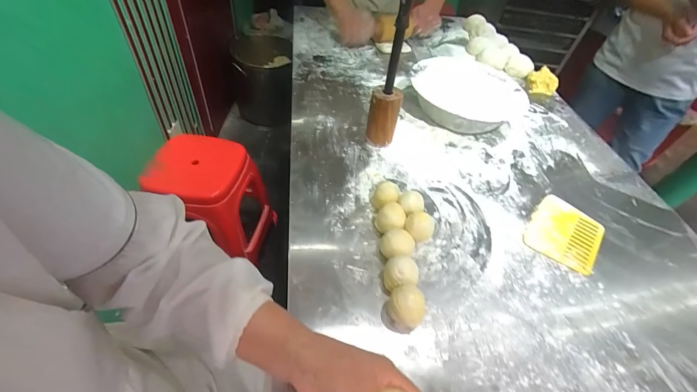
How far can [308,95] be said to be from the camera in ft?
2.775

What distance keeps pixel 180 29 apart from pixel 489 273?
1.390 metres

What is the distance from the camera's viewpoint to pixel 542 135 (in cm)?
79.3

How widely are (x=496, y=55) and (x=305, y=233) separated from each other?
92.8 centimetres

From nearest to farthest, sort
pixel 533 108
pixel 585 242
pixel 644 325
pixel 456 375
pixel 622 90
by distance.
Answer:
pixel 456 375 → pixel 644 325 → pixel 585 242 → pixel 533 108 → pixel 622 90

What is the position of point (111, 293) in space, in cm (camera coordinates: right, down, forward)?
(-25.1, 10.3, 32.7)

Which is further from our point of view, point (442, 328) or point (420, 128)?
point (420, 128)

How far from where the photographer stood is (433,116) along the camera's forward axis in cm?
75.2

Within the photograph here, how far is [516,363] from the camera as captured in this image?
16.52 inches

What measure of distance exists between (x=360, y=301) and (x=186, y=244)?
0.814 feet

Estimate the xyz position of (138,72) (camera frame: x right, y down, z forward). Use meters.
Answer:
(-0.701, -0.410, 1.030)

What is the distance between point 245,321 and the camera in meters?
0.310

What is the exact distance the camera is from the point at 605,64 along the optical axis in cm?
115.0

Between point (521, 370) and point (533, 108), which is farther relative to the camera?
point (533, 108)

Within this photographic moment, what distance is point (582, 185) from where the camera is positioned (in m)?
0.679

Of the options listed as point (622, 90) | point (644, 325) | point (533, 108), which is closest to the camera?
point (644, 325)

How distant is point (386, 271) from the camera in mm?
460

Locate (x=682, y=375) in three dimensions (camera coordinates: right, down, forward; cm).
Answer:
(47.1, 25.3, 43.6)

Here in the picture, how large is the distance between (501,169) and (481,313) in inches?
14.09

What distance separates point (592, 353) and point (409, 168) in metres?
0.415

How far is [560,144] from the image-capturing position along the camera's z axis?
77.7 cm

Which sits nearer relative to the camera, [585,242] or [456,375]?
[456,375]

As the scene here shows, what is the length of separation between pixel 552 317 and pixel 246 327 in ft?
1.455
